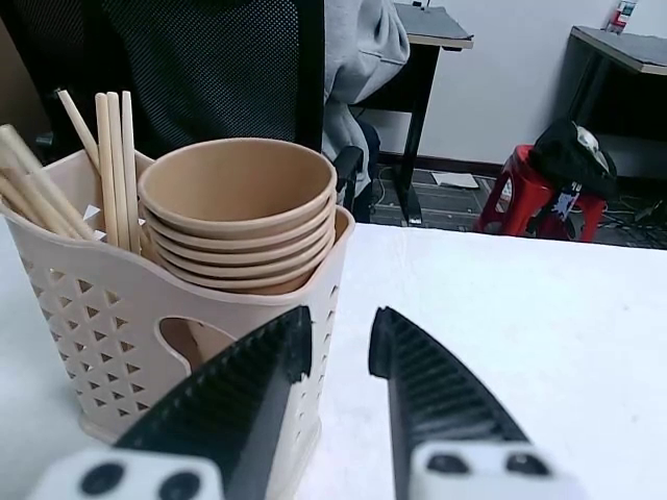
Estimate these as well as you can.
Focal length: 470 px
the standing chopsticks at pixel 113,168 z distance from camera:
23.6 centimeters
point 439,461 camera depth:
7.3 centimeters
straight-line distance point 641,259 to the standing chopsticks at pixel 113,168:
54.4 centimeters
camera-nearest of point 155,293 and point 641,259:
point 155,293
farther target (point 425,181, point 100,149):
point 425,181
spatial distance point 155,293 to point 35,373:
18.9 centimeters
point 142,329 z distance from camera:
21.3 centimeters
